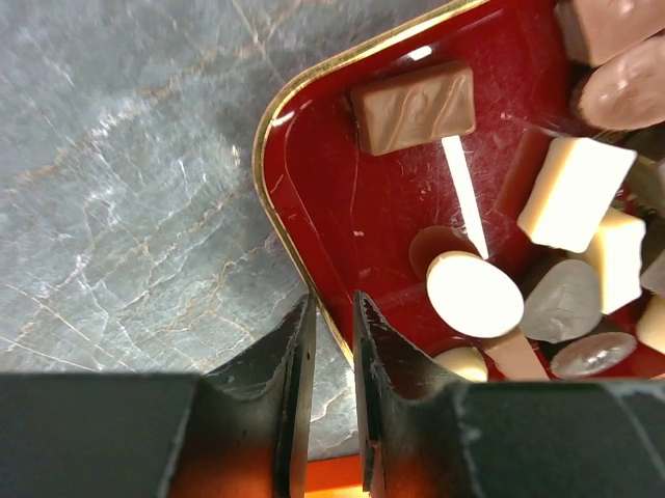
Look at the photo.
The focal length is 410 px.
### Work out how much farther the spot at pixel <173, 218> lies from the camera than the spot at pixel <181, 37> does.
A: 2.3 cm
B: 1.1 cm
A: 2.3 cm

### The spot at pixel <521, 55> — depth?
A: 18.7 cm
B: 12.7 cm
B: 12.7 cm

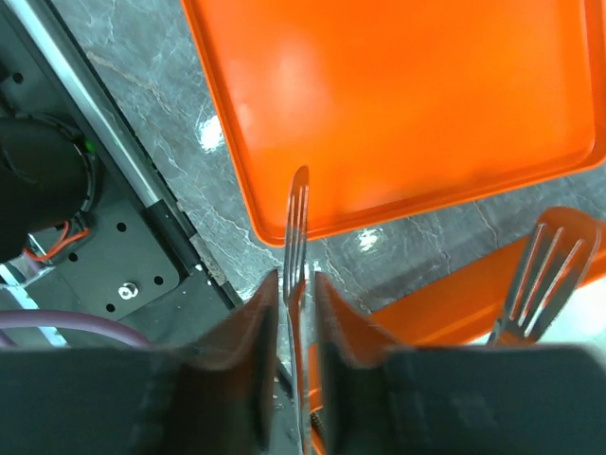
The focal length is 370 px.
### The spot at pixel <346, 132> — depth?
A: 69.8 cm
B: 21.3 cm
C: 11.8 cm
D: 38.6 cm
B: 21.3 cm

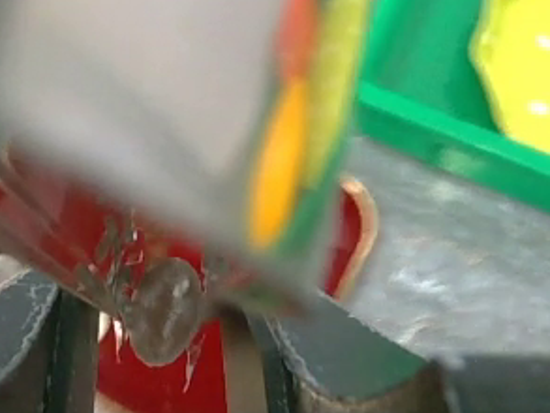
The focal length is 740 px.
### The spot at pixel <528, 380> — depth?
A: 1.0 cm
B: 3.7 cm
C: 1.9 cm
D: 7.2 cm
B: 3.7 cm

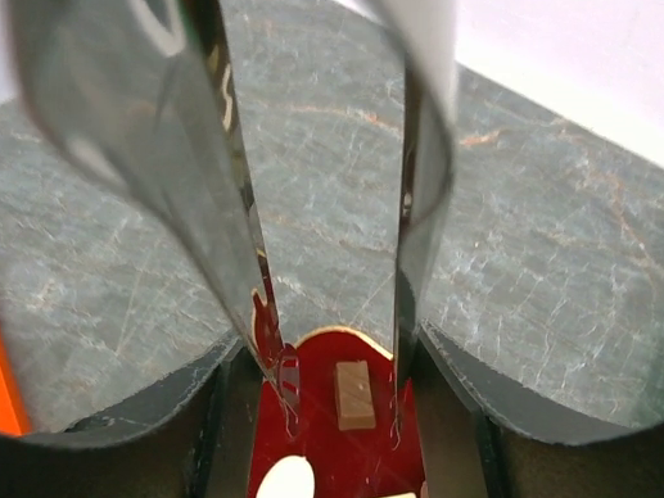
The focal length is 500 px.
### The spot at pixel <147, 284> — depth?
A: 33.6 cm
B: 21.0 cm
A: 33.6 cm

